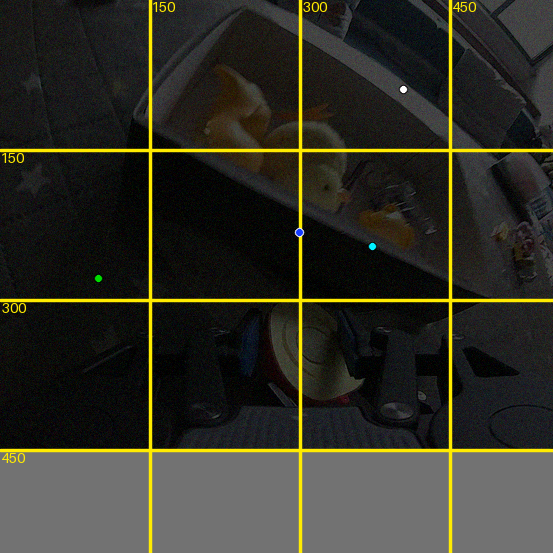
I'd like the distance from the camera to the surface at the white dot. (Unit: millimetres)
513 millimeters.
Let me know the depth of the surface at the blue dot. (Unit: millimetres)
175 millimeters.
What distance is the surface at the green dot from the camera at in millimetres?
159 millimeters.
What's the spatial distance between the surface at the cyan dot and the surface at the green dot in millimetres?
151 millimeters.
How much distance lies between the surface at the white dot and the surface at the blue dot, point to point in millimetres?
466 millimeters.
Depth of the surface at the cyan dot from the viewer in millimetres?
172 millimeters.
